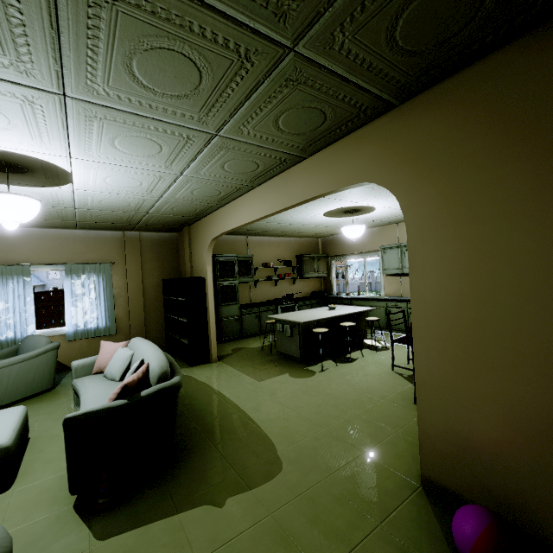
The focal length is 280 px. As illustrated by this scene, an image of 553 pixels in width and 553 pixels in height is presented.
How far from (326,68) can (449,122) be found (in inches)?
34.0

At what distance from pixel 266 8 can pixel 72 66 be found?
109 cm

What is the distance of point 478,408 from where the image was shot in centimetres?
172

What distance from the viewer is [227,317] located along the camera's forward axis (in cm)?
702

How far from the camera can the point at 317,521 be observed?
1801mm

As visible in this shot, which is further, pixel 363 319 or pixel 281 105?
pixel 363 319

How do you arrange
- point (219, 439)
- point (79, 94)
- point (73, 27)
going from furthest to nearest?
point (219, 439), point (79, 94), point (73, 27)

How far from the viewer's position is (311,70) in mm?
1622

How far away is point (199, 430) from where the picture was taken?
297 cm

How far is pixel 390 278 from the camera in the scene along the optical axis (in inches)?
297

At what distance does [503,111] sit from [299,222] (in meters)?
4.89

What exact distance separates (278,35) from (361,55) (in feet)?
1.60

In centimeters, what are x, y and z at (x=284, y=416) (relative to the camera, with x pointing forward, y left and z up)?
(317, -9, -160)

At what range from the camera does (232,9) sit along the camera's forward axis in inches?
48.2

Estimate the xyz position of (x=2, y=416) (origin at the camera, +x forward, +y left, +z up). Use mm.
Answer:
(2725, 2703, -1384)

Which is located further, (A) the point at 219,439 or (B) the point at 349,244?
(B) the point at 349,244

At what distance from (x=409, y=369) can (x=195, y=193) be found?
4011 millimetres

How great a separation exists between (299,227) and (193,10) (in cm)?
593

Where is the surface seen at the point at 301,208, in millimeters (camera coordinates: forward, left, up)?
(5031, -448, 1234)

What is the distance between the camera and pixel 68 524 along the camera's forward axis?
190 centimetres

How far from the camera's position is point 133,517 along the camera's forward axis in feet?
6.30

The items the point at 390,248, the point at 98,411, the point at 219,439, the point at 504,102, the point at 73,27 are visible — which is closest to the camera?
the point at 73,27

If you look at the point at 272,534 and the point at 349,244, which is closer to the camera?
the point at 272,534
